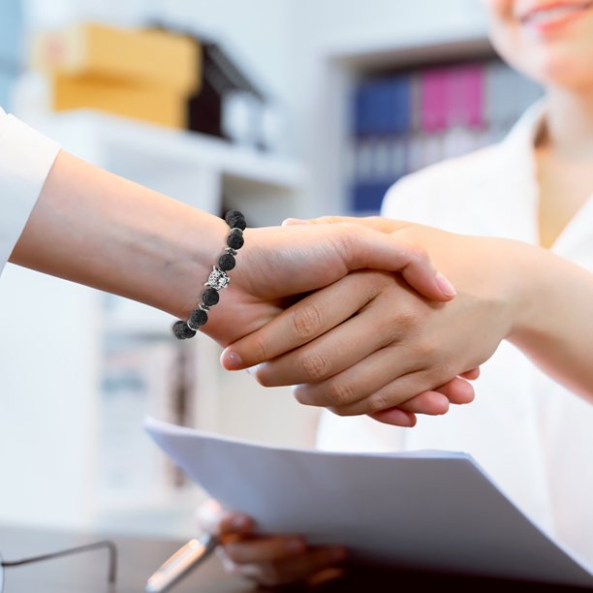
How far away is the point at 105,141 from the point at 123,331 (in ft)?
1.59

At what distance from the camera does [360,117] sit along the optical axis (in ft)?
9.29

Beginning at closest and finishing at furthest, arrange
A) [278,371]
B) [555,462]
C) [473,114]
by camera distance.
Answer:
[278,371] → [555,462] → [473,114]

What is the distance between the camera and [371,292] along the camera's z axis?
0.78 m

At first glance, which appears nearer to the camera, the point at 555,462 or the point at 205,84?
the point at 555,462

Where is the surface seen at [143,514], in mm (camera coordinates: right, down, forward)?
(-354, 507, 2246)

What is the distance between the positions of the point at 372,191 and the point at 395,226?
6.47ft

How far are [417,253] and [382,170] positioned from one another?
6.79 feet

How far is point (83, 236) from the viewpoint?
711 mm

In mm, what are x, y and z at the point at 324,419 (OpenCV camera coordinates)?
(37, 164, 1293)

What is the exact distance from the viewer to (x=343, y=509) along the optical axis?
0.76 meters

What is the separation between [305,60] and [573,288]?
7.06 feet

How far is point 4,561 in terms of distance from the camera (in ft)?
2.64

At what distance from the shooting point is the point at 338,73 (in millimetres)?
2883

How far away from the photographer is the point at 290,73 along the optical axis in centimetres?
292

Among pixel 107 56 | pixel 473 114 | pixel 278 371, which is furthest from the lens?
pixel 473 114

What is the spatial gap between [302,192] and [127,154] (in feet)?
2.17

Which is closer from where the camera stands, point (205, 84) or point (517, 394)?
point (517, 394)

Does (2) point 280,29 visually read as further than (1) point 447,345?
Yes

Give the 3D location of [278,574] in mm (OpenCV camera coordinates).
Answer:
(-16, 245, 855)

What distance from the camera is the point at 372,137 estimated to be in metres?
2.81

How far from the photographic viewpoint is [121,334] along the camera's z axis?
241 cm

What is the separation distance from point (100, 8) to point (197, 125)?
449mm
